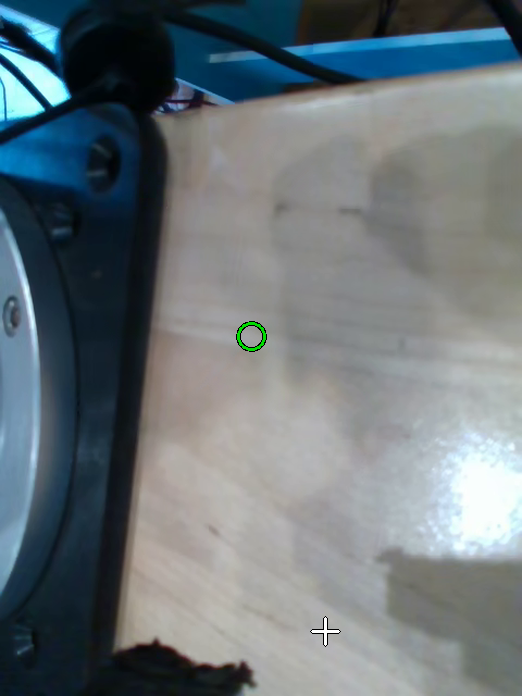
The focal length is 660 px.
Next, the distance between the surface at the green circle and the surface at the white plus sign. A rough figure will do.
2 inches

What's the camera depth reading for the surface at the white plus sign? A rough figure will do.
4 inches

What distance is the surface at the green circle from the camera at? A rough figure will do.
5 inches

